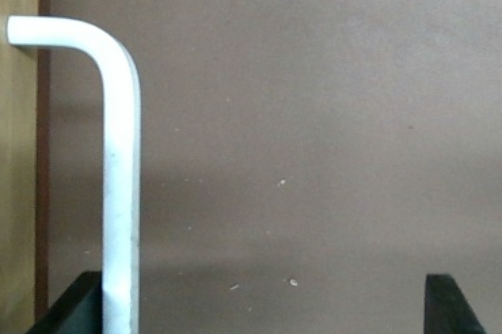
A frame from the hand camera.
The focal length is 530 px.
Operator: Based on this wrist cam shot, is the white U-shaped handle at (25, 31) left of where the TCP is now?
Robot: Yes.
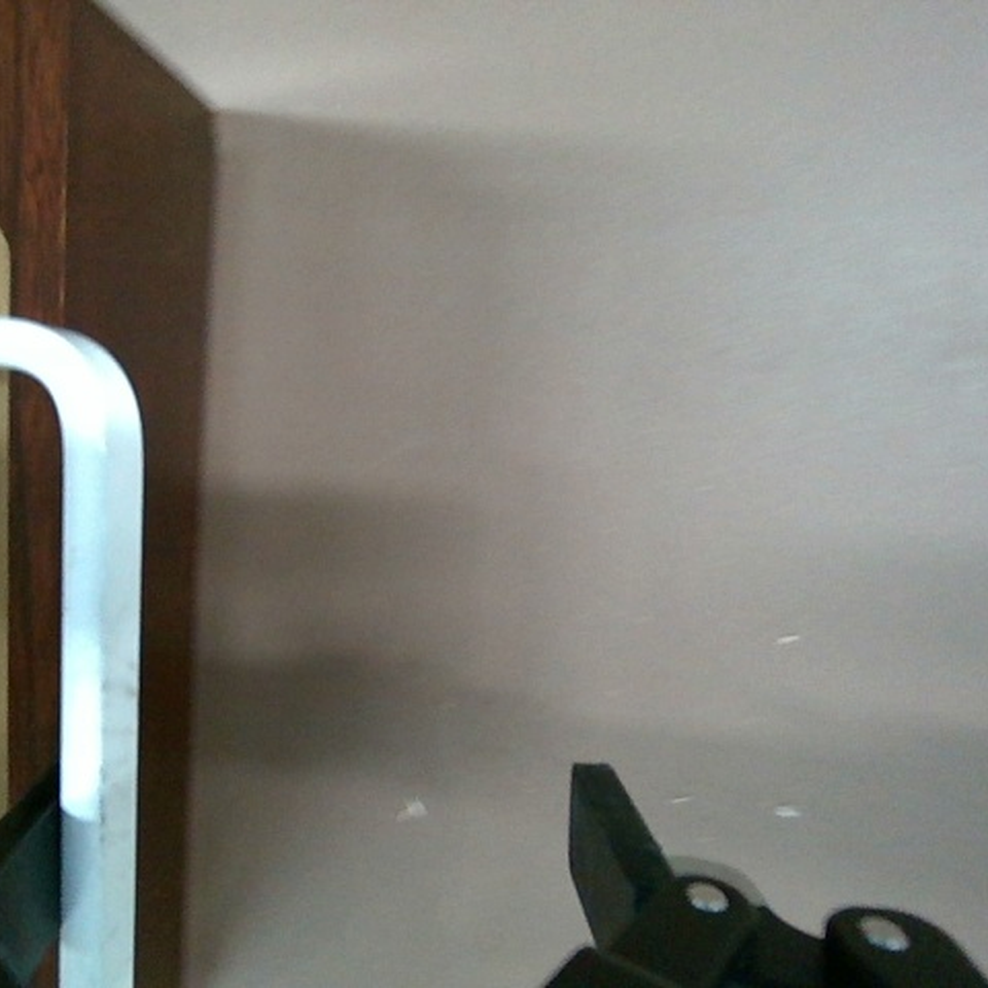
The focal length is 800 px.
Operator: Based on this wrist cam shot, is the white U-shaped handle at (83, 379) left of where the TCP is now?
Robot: Yes.
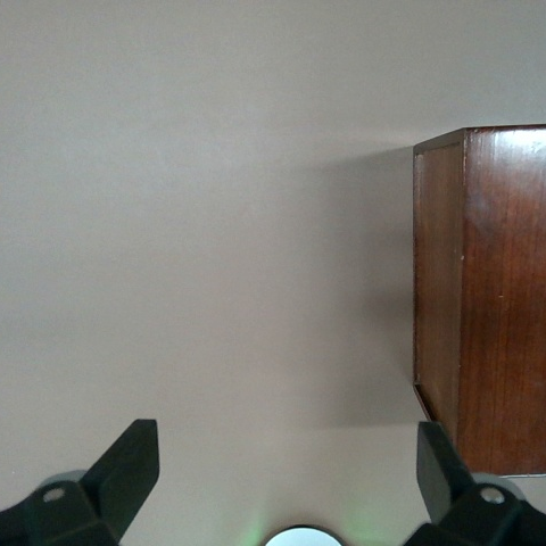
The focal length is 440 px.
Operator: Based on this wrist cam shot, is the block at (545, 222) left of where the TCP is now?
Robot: No.
